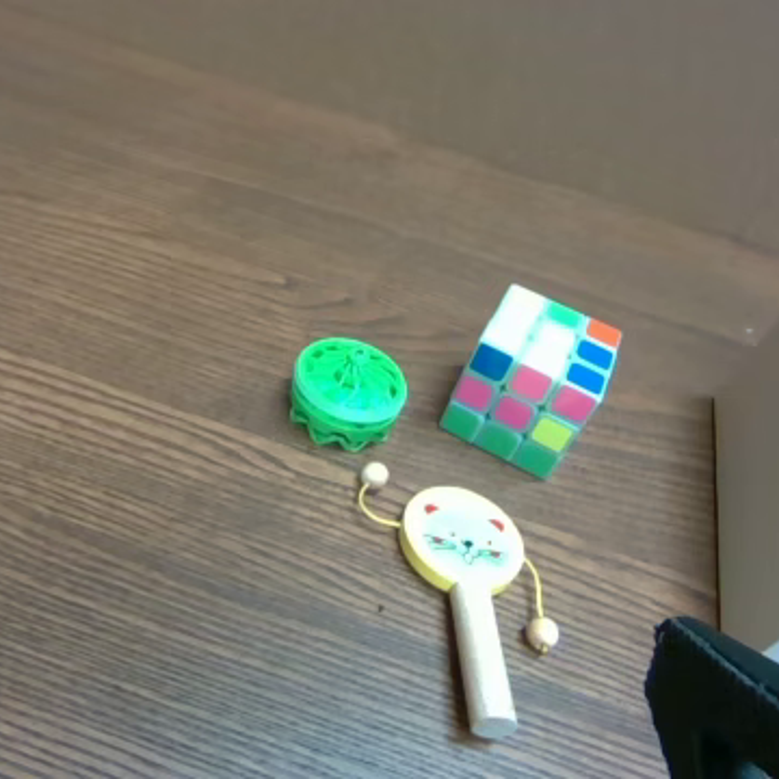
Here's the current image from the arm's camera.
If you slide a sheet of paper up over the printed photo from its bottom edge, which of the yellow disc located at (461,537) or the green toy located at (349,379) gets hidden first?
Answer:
the yellow disc
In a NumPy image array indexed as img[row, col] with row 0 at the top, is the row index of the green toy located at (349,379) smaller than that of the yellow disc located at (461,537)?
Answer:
yes
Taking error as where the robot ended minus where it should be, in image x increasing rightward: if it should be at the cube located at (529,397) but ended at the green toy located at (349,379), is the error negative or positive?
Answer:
negative
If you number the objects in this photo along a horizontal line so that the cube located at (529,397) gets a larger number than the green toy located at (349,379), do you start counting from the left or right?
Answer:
left
